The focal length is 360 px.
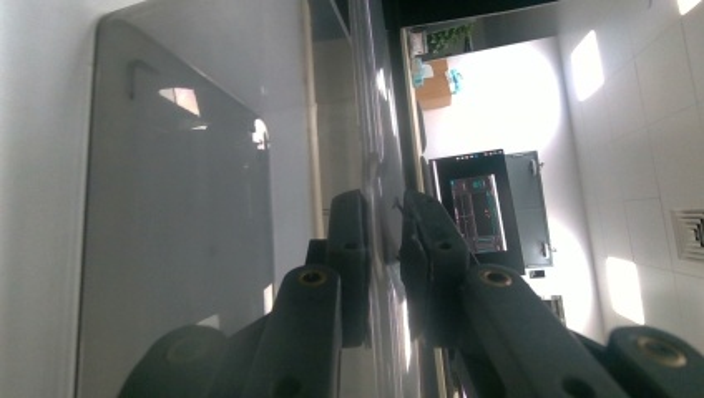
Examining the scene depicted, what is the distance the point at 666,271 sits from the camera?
284.2 cm

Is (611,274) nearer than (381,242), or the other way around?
(381,242)

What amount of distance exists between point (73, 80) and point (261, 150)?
0.154 m

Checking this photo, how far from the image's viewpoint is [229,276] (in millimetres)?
234

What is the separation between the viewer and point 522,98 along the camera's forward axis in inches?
152.62

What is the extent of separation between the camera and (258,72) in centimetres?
31.1

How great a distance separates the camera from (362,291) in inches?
3.07

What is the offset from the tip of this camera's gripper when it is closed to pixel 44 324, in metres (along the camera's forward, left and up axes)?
(0.013, 0.116, -0.038)

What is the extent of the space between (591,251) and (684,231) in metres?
1.146

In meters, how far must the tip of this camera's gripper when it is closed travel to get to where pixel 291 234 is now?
0.230

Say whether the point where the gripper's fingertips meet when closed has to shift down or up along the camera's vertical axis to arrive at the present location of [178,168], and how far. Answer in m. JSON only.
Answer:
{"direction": "up", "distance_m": 0.023}

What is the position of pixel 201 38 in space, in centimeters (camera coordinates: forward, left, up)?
(23.6, 9.9, 10.5)

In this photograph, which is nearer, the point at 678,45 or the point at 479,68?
the point at 678,45

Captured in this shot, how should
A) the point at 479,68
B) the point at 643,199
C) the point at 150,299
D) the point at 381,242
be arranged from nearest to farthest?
the point at 381,242
the point at 150,299
the point at 643,199
the point at 479,68

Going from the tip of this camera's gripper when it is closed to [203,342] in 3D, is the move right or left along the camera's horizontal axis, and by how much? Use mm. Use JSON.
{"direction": "left", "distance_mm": 32}

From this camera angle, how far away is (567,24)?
3720 mm

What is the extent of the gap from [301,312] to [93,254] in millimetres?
126

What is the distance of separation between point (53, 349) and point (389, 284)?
12.5 cm

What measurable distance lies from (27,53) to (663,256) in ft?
12.446

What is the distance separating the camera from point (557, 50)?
381.6 centimetres

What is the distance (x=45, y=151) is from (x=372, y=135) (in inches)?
4.89

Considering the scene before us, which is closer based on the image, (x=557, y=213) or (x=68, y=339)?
(x=68, y=339)

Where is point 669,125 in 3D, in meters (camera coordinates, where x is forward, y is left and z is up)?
(2.646, -2.354, 0.541)

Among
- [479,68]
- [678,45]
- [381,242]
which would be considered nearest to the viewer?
[381,242]

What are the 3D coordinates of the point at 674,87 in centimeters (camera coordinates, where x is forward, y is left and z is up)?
(257.4, -232.3, 80.0)

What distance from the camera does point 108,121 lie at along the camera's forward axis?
0.519 ft

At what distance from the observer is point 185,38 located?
22.0cm
